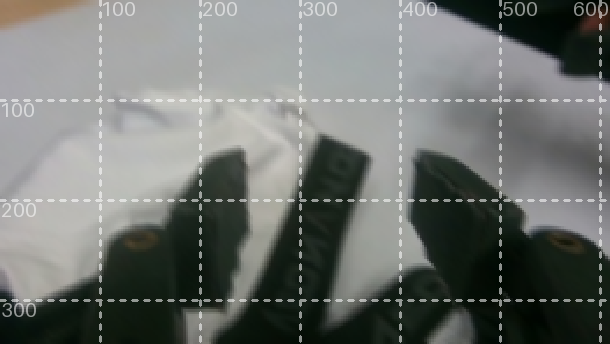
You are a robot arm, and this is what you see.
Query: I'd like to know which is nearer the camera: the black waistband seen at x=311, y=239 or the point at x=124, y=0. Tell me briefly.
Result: The black waistband seen at x=311, y=239, I think.
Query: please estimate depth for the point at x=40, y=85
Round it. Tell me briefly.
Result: The point at x=40, y=85 sits about 0.25 m away.
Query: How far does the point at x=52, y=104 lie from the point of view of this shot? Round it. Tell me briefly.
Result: Around 0.24 m.
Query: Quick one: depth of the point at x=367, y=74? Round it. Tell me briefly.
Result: 0.33 m or so.
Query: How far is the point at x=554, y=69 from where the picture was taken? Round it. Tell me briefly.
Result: Looks like 0.38 m.
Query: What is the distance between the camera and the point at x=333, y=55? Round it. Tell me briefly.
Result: Looks like 0.34 m.
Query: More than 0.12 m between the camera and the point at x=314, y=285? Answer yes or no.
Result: yes
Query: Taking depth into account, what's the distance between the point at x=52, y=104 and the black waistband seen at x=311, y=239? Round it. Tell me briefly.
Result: ~0.21 m
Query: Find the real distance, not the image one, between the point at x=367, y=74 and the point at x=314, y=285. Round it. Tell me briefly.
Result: About 0.22 m apart.
